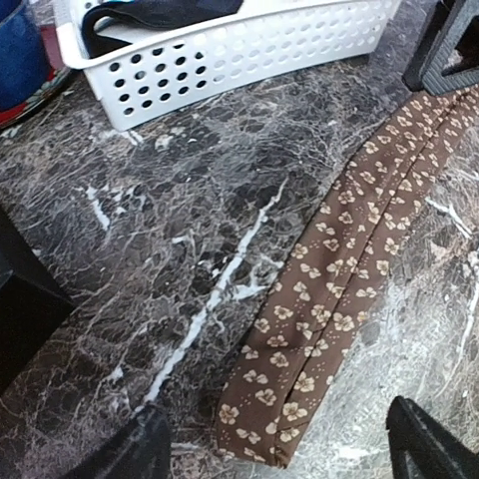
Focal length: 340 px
Question: What is the remaining forward travel for the fingers to reach the blue cup @ [4, 59]? No need to be exact. Don't use digits.
Answer: One hundred seventy millimetres

Question: Quick one: lateral offset from the jaws to the white basket @ [168, 70]? No need to be exact. Don't use digits.
Answer: Left seventy-five millimetres

Question: How far forward must the end effector still travel before its fingertips come level with the white basket @ [168, 70]? No need to be exact. Don't use digits.
Answer: One hundred seventy-six millimetres

Question: In the wrist view, how should the gripper be shifted to sit in line with the blue cup @ [4, 59]? No need to be exact. Don't use digits.
Answer: Left two hundred twenty millimetres and up one hundred forty-four millimetres

Question: What is the projected distance from the fingertips to the cloth @ [323, 293] along the approach direction? No need to be exact. Don't use digits.
Answer: One hundred sixteen millimetres

